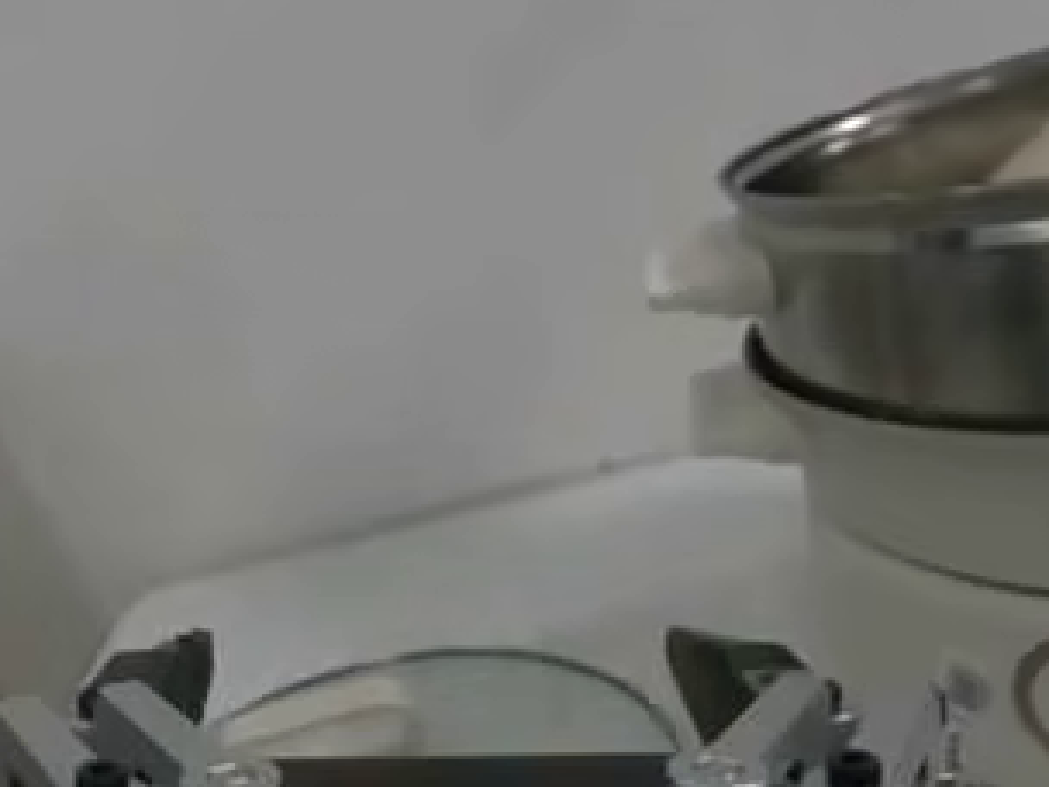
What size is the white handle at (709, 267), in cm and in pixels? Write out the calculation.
Physical span ≈ 4.4 cm
Edges: (650, 267), (767, 267)
Span in the image = 767 − 650 = 117 px
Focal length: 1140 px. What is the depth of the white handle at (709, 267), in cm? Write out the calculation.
Distance from the camera = focal length × physical span / span in the image = 1140 × 4.4 / 117 = 42.9 cm
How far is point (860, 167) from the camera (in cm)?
50.3
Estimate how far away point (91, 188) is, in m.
0.73
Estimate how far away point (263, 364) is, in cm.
76.3
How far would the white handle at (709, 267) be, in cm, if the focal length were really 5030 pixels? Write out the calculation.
Distance from the camera = focal length × physical span / span in the image = 5030 × 4.4 / 117 = 189.2 cm
